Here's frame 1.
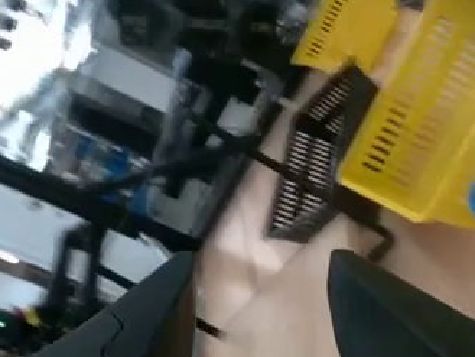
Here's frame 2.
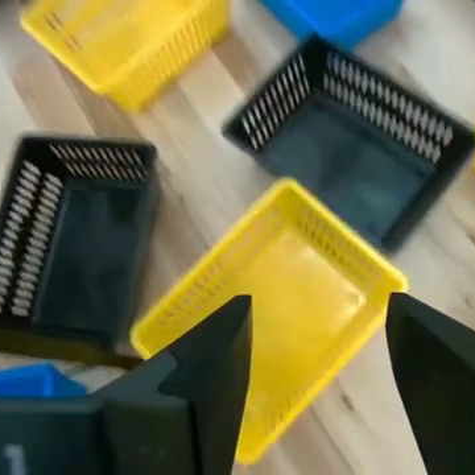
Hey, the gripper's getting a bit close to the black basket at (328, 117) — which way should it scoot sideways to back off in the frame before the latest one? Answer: Left
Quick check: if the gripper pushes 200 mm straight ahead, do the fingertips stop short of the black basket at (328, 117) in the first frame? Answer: Yep
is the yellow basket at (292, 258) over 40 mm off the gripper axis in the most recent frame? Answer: Yep
